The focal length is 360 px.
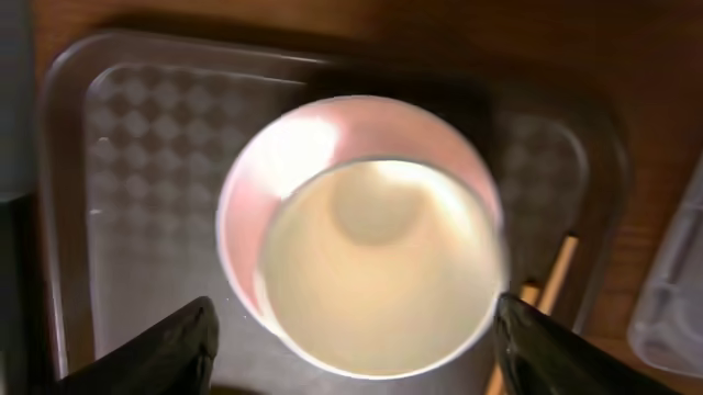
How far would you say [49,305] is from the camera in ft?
0.707

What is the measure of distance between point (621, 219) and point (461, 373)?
0.129 m

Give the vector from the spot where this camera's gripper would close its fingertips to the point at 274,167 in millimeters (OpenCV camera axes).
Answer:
(-29, -46, 46)

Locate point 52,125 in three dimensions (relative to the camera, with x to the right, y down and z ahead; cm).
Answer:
(-16.4, -3.9, 19.6)

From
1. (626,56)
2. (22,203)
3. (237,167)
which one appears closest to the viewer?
(237,167)

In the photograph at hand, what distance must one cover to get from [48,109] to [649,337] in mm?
367

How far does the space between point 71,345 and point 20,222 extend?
0.088 m

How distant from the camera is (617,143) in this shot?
183mm

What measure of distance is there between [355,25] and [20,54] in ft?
0.561

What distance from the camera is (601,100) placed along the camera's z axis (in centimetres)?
17.9

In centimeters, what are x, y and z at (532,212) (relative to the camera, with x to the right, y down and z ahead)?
(10.1, 0.9, 19.5)

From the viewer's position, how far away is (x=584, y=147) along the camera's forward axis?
0.184 metres

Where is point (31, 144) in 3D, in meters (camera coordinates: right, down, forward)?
(-0.173, -0.028, 0.192)

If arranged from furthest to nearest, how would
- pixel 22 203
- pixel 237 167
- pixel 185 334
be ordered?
1. pixel 22 203
2. pixel 237 167
3. pixel 185 334

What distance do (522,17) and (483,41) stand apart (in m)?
0.021

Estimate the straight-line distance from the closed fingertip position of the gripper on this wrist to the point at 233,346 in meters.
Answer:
0.164

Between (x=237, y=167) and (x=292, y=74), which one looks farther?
(x=292, y=74)

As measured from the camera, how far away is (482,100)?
0.182 meters

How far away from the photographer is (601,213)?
0.631ft

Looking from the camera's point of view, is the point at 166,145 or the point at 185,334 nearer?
the point at 185,334

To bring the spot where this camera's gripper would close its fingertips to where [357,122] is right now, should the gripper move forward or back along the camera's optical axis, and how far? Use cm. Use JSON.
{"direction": "forward", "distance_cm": 3.7}

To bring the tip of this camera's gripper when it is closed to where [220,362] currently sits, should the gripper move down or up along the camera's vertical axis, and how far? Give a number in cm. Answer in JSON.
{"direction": "down", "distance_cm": 7.4}

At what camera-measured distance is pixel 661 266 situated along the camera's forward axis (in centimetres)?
19.8

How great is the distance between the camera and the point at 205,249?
213mm

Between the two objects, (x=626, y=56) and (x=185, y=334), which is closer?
(x=185, y=334)

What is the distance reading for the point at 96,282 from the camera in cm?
22.2

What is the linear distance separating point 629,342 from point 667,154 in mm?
113
